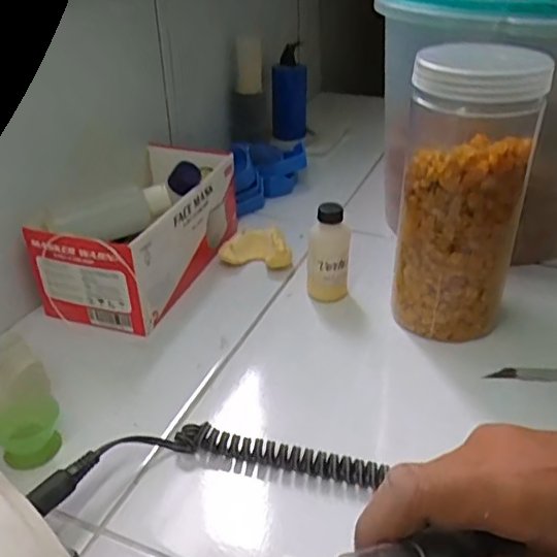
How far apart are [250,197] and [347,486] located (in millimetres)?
391

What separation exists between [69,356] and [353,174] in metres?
0.501

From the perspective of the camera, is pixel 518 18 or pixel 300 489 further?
pixel 518 18

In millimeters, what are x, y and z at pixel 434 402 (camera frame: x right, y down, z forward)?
(131, 104, 494)

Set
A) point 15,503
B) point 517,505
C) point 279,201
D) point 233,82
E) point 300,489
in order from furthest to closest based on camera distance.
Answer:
point 233,82 > point 279,201 > point 300,489 > point 15,503 > point 517,505

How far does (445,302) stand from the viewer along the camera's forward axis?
45.2 cm

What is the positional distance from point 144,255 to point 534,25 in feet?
1.108

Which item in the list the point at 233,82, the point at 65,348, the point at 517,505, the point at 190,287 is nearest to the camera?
the point at 517,505

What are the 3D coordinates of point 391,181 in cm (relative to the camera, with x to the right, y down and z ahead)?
(11.7, -10.1, 61.0)

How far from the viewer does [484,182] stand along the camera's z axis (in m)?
0.395

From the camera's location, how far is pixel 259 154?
0.698 metres

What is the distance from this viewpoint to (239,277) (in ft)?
1.866

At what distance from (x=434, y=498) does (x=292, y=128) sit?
28.31 inches

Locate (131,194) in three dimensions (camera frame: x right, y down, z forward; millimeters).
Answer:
(-126, -72, 502)

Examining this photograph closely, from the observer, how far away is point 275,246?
0.575 meters

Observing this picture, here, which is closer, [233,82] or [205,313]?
[205,313]

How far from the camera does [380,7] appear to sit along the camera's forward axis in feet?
1.752

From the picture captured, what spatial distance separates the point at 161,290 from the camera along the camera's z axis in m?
0.490

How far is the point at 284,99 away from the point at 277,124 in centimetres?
3.8

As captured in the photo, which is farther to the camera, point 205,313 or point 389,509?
point 205,313

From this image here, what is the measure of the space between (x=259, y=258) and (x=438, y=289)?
19.2cm

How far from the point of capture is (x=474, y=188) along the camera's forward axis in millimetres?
399

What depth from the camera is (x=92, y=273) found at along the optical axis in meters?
0.464
